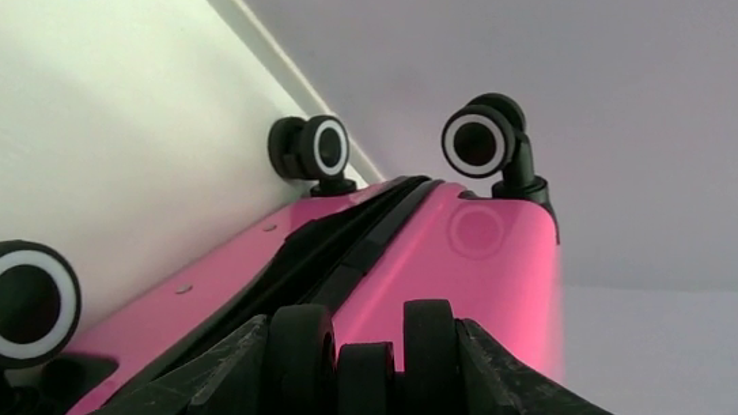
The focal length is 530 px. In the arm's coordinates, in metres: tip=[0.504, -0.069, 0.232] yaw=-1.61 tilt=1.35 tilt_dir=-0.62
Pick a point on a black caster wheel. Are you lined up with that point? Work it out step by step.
Black caster wheel: pixel (12, 290)
Where the gripper would land if lowered straight down: (43, 318)
Error right in the image ≈ -0.012 m
Error up in the image ≈ 0.011 m
Image right, in the arm's axes = (cos(yaw), sin(yaw)) = (cos(-1.61), sin(-1.61)) = (-0.039, -0.999)
Image up, in the arm's axes = (-sin(yaw), cos(yaw)) = (0.999, -0.039)
Move = error right × image right + error up × image up = -0.012 × (-0.039, -0.999) + 0.011 × (0.999, -0.039) = (0.011, 0.012) m
Target = tip + move = (0.504, -0.069) + (0.011, 0.012) = (0.515, -0.057) m
Distance to move = √(0.011² + 0.012²) = 0.016 m
Lined up (within 0.02 m)? 0.016 < 0.02, so yes
